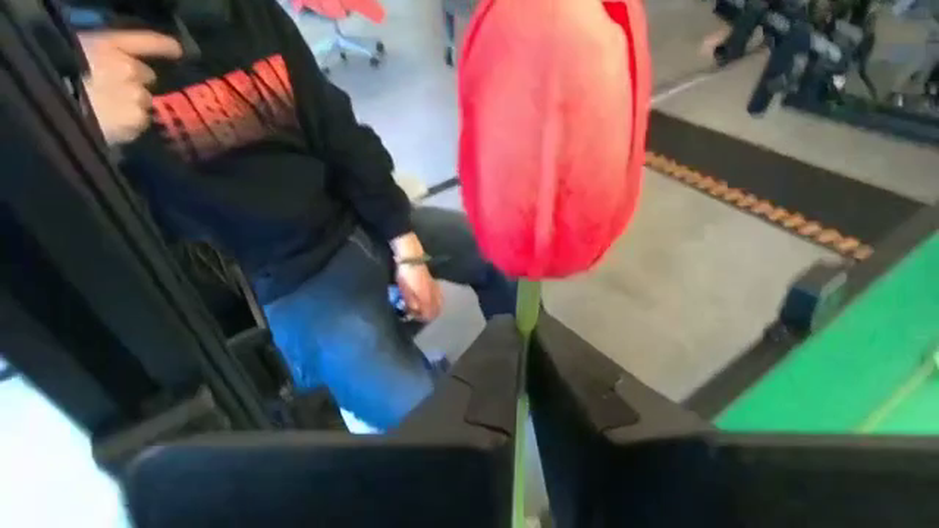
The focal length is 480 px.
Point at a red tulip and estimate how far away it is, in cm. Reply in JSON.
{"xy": [555, 71], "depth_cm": 7.6}
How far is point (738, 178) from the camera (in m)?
2.110
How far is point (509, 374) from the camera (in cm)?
7.5
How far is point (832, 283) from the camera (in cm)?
40.4
